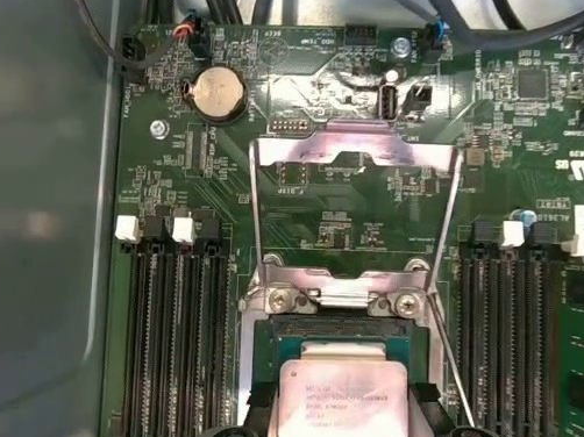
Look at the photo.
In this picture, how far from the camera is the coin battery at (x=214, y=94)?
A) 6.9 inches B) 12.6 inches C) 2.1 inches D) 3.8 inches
A
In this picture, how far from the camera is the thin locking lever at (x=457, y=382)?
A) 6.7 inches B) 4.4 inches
A
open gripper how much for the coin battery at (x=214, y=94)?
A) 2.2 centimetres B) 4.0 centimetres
A
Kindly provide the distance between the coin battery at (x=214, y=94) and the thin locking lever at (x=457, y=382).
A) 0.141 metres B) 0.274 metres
A
